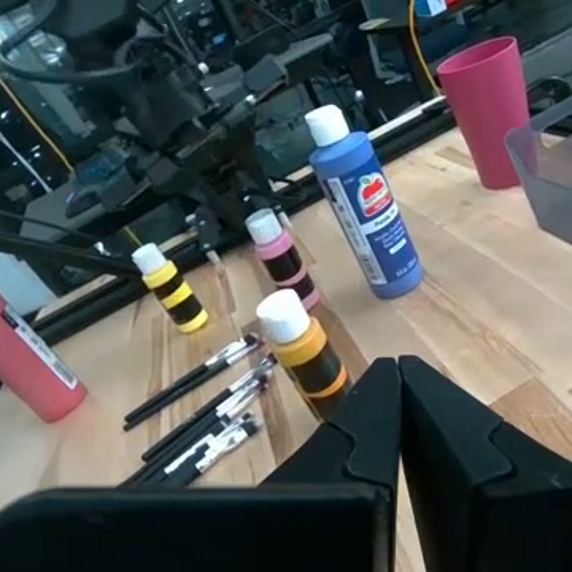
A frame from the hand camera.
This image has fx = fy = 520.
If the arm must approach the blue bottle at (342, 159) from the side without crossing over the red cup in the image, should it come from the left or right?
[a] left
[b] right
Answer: [a] left
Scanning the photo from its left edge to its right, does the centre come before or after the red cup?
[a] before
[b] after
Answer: [a] before
